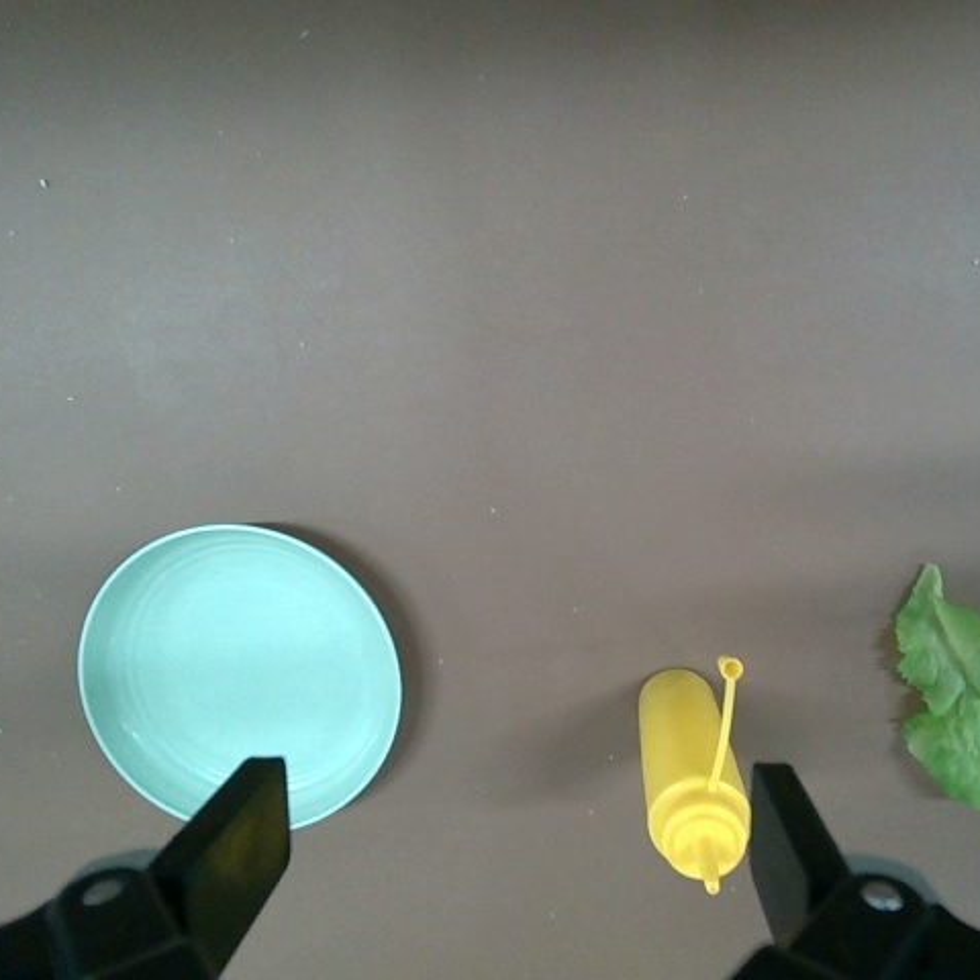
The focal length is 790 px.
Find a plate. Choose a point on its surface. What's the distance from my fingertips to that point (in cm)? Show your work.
Where the fingertips would meet: pixel (526, 780), depth ≈ 16.4 cm
Plate: pixel (231, 644), depth ≈ 49.2 cm
Forward = object depth − fingertip depth = 49.2 − 16.4 = 32.8 cm
Right of the fingertips ≈ -20.6 cm
Down from the fingertips ≈ 3.5 cm
Total distance = √(forward² + right² + down²) = √(32.8² + (-20.6)² + 3.5²) = 38.9 cm
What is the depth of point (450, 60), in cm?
44.0
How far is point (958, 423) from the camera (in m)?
0.463
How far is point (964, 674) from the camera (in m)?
0.476
